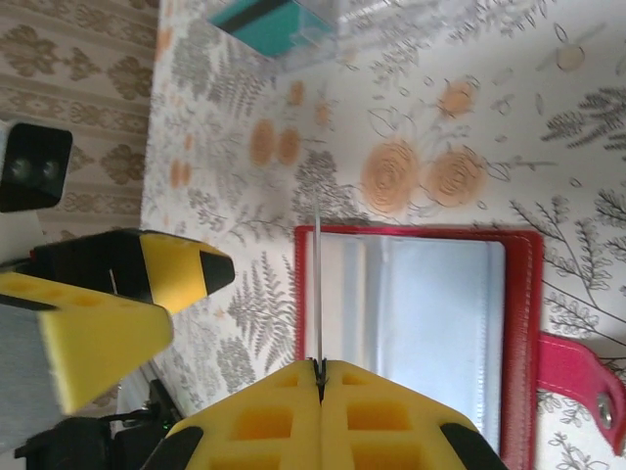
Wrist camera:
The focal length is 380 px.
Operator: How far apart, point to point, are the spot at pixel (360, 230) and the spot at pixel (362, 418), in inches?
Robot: 6.4 inches.
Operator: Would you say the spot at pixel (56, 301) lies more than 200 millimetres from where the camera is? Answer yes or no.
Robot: No.
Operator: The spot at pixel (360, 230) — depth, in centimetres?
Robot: 22.7 centimetres.
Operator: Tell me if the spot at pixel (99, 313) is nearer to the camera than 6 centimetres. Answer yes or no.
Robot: No.
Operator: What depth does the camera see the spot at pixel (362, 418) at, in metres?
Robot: 0.070 metres.
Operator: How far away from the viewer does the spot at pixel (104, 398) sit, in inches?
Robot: 28.1 inches.
